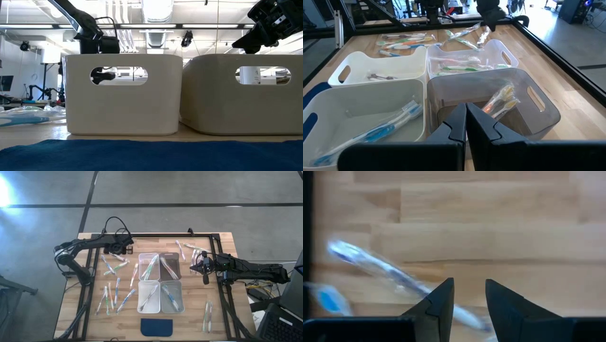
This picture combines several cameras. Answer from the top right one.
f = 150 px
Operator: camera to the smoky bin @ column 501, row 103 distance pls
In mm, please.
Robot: 325 mm.
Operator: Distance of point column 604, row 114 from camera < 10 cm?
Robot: Nope.
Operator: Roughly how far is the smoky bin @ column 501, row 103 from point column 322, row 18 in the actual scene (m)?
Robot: 3.946 m.
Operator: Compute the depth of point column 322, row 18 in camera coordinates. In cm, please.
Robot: 295.3 cm.
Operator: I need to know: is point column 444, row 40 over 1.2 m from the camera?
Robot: Nope.
